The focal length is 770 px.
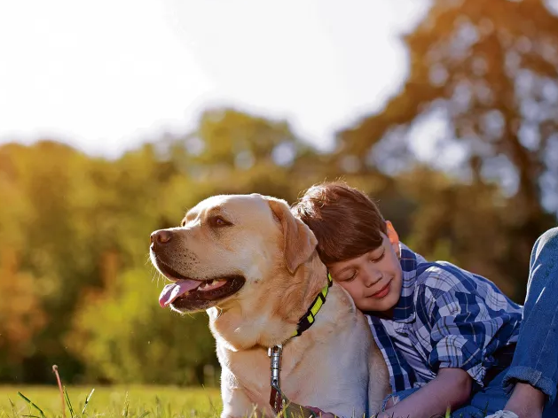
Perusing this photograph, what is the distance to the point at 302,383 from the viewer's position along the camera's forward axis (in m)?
3.74

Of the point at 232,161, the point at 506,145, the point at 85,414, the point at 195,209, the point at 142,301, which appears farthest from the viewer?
the point at 232,161

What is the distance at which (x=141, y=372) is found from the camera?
49.4 ft

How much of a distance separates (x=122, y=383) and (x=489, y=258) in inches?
334

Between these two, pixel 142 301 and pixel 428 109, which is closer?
pixel 142 301

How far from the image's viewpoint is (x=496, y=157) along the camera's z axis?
60.4ft

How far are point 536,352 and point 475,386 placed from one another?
0.59m

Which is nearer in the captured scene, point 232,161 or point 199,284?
point 199,284

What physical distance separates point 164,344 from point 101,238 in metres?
13.6

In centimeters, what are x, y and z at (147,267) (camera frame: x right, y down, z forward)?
(-287, 127, 1654)

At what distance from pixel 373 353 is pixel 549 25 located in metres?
16.3

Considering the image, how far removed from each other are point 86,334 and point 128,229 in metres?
3.92

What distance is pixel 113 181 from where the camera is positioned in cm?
2794

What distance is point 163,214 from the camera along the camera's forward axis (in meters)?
15.7

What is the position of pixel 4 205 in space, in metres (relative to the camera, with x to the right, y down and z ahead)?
(-10.69, -0.17, 29.19)

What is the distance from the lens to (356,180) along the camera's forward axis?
19143mm

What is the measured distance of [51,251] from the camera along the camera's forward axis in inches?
1108

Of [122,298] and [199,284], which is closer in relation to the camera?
[199,284]

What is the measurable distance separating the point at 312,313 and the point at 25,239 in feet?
87.8

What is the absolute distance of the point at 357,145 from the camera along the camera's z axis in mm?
19245

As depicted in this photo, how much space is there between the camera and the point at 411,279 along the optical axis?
4098 mm

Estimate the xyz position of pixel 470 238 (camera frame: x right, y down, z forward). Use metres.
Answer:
(4.32, 0.68, 17.71)

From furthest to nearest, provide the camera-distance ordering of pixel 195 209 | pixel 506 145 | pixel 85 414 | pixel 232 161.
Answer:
pixel 232 161, pixel 506 145, pixel 195 209, pixel 85 414
